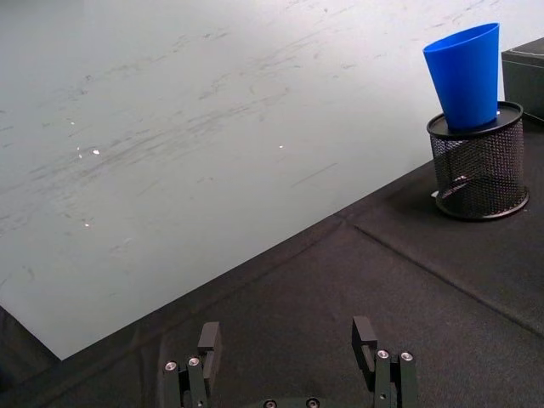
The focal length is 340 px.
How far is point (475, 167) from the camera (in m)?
0.327
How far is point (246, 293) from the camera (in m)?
0.389
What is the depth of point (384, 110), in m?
0.754
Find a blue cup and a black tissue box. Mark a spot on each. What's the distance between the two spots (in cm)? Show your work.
Blue cup: pixel (463, 59), depth ≈ 29.3 cm
Black tissue box: pixel (524, 59), depth ≈ 47.0 cm
Difference in the image plane ≈ 20.1 cm
Depth difference = 47.0 - 29.3 = 17.7 cm
Total distance = √(difference in the image plane² + depth difference²) = √(20.1² + 17.7²) = 26.8 cm
